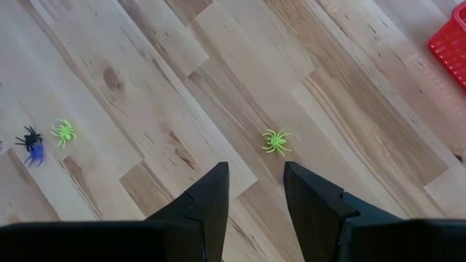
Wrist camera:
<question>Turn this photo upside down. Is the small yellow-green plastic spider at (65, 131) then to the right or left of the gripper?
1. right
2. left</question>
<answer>1.</answer>
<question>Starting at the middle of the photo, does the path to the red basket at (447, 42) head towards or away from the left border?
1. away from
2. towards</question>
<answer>1.</answer>
